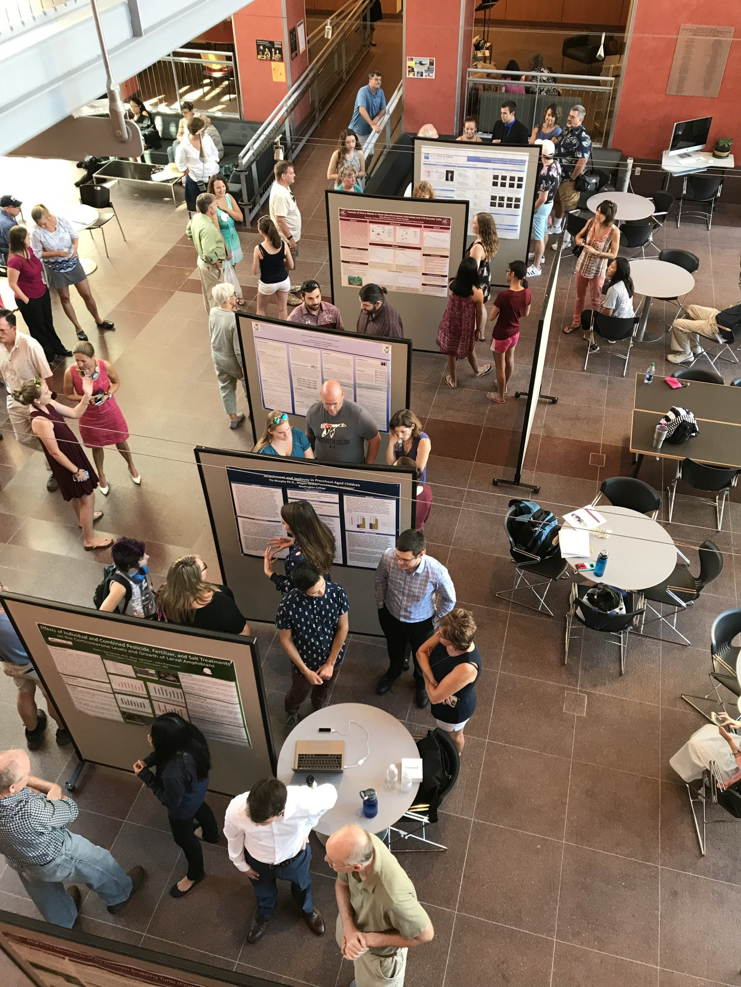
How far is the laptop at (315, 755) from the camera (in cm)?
405.5
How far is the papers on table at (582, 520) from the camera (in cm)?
557.0
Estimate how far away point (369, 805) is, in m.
3.822
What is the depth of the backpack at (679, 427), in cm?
615.6
